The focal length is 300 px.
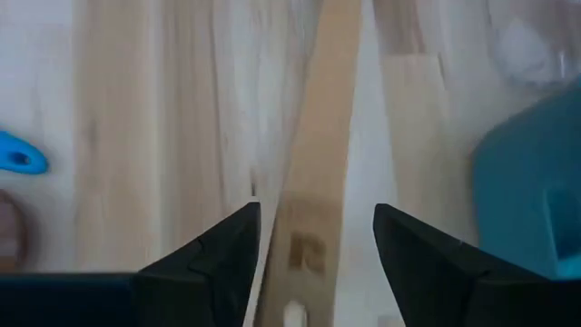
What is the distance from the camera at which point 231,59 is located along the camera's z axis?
6.80 inches

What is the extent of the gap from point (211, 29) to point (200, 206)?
104 millimetres

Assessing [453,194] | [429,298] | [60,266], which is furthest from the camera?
[453,194]

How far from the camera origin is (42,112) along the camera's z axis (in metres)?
0.16

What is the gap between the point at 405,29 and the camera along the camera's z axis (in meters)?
0.18

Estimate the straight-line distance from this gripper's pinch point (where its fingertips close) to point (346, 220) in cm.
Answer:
6.2

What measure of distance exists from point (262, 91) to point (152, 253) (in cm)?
10.7

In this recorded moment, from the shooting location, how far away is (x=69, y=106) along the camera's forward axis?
16.1 centimetres

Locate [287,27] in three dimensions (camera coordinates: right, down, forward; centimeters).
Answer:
(-0.2, -8.3, 17.9)

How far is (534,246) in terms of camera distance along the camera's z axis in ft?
0.41

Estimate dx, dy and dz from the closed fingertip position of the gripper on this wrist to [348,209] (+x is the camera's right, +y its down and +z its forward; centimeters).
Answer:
(2.2, 0.7, 5.7)

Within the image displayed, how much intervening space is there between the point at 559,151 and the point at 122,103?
0.673 ft

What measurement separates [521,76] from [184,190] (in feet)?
0.72

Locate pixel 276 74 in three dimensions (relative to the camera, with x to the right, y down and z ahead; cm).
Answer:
(-0.9, -5.4, 17.4)

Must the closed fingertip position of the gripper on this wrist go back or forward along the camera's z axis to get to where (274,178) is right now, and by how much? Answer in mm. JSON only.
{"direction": "forward", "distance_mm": 56}

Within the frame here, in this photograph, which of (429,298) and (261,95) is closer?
(429,298)

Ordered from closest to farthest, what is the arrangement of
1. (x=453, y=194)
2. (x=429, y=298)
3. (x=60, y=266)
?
1. (x=429, y=298)
2. (x=60, y=266)
3. (x=453, y=194)

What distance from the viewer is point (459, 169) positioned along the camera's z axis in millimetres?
176

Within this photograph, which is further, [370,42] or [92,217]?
[370,42]

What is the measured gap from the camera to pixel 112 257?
6.00 inches

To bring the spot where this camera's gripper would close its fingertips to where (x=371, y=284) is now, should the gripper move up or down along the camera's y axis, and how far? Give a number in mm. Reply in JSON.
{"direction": "down", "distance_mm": 48}

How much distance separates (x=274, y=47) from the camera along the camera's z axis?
6.93 inches

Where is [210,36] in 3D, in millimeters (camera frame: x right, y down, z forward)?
(-48, -76, 174)

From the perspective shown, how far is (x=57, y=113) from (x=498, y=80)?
263mm

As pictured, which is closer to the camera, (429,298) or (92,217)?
(429,298)

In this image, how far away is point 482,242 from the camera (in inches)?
6.29

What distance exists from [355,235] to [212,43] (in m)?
0.14
